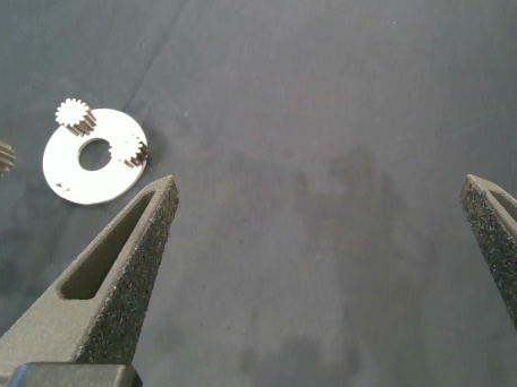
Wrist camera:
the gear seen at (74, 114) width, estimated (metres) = 0.050
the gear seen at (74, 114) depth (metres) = 0.480
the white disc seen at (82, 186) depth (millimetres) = 482
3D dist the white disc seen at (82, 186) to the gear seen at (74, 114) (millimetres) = 94
